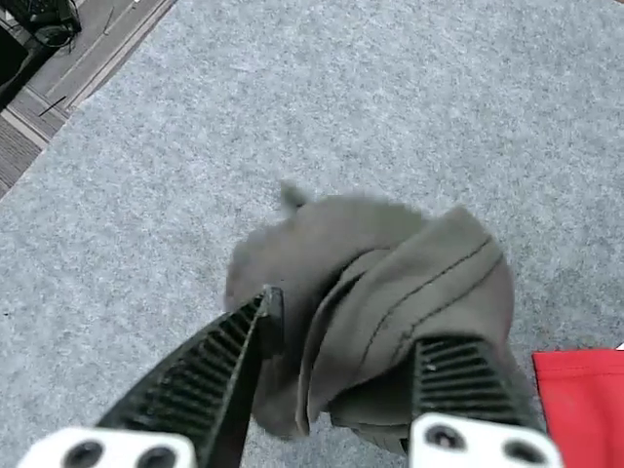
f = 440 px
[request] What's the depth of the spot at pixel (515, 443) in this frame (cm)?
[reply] I'd say 7.3 centimetres.
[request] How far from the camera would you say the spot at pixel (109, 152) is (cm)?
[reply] It's 37.1 centimetres away.
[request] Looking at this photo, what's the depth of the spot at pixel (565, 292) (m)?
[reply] I'd say 0.304 metres.
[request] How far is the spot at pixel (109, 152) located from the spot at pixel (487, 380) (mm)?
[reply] Around 356 millimetres, point to point.
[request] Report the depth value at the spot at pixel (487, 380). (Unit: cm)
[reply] 8.9 centimetres.
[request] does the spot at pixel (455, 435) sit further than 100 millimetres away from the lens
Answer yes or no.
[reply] No
